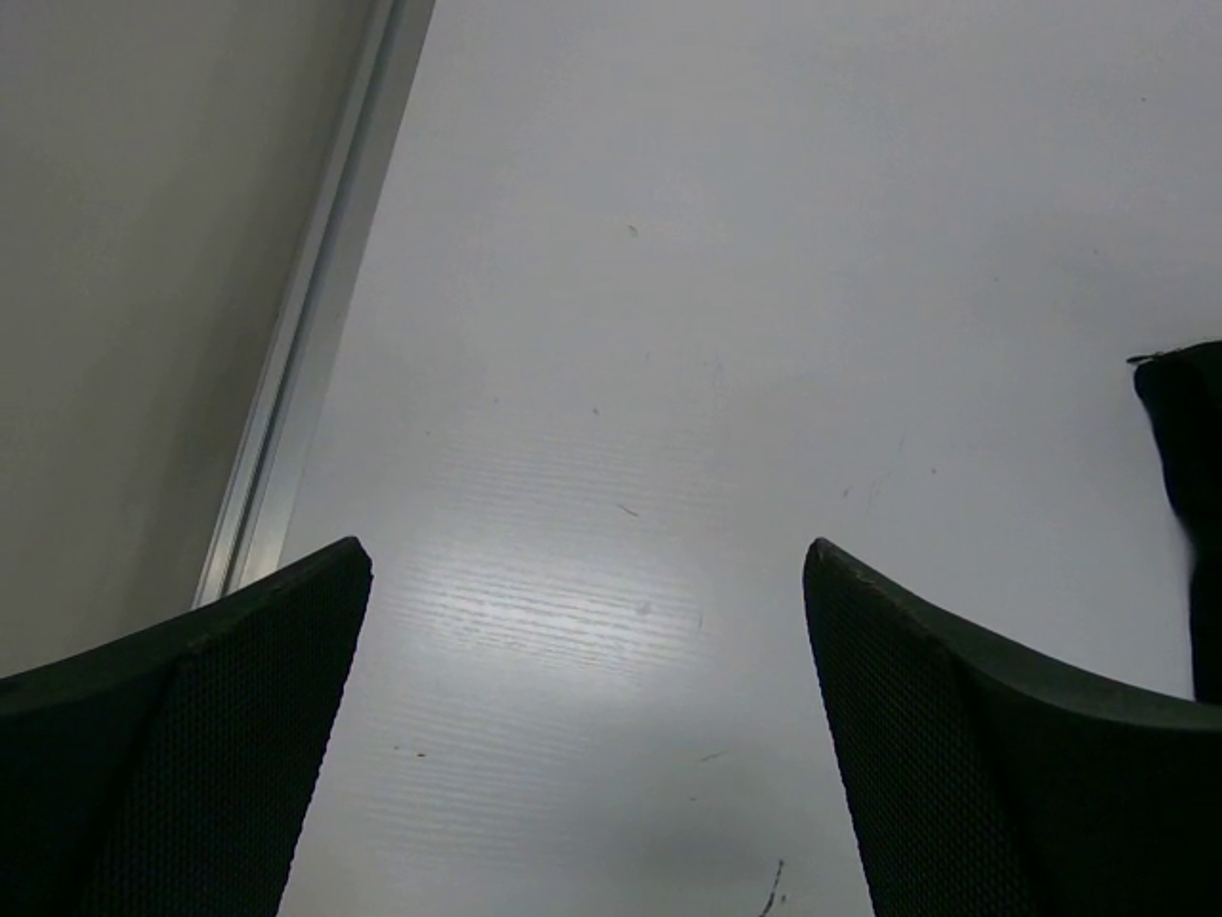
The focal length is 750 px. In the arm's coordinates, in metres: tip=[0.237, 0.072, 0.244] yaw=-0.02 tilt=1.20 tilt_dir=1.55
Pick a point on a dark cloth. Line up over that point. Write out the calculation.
Dark cloth: pixel (1177, 383)
Where the gripper would land: (599, 648)
Error right in the picture ≈ 0.315 m
Error up in the picture ≈ 0.143 m
Picture right, in the arm's axes = (cos(yaw), sin(yaw)) = (cos(-0.02), sin(-0.02)) = (1.000, -0.020)
Picture up, in the arm's axes = (-sin(yaw), cos(yaw)) = (0.020, 1.000)
Move = error right × picture right + error up × picture up = 0.315 × (1.000, -0.020) + 0.143 × (0.020, 1.000) = (0.318, 0.137) m
Goal = tip + move = (0.237, 0.072) + (0.318, 0.137) = (0.555, 0.209) m
Distance to move = √(0.318² + 0.137²) = 0.346 m
Lined up already (within 0.02 m)? 0.346 ≥ 0.02, so no
